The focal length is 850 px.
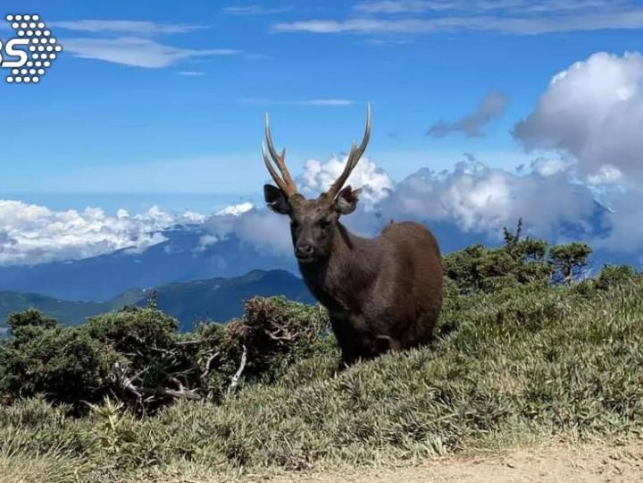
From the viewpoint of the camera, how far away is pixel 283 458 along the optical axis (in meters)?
6.70

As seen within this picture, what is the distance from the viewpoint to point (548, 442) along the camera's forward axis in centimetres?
611

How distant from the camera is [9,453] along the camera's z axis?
6.84m

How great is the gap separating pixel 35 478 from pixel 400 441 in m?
2.80

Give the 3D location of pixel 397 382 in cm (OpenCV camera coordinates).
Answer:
(70, 129, 774)

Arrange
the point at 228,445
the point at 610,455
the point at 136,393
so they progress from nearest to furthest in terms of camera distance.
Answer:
the point at 610,455, the point at 228,445, the point at 136,393

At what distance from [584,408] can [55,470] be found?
404 cm

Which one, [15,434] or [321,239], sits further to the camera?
[321,239]

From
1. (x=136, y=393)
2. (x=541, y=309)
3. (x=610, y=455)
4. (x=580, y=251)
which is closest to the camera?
(x=610, y=455)

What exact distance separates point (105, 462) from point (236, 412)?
143cm

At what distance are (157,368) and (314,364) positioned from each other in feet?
20.0

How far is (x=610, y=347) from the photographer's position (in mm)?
7242

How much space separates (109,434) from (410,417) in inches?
101

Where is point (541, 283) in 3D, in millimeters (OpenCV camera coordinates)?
(4399, 831, 16906)

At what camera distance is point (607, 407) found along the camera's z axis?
636 centimetres

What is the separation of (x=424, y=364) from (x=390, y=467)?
2.15 m

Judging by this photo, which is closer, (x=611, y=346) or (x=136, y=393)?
(x=611, y=346)

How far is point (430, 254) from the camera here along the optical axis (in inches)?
476

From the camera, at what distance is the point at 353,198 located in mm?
10922

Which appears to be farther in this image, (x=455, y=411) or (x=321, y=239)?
(x=321, y=239)

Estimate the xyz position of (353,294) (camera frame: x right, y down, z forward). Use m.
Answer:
(0.40, 0.67, 10.63)

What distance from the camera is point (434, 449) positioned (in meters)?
6.40

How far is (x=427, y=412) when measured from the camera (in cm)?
683
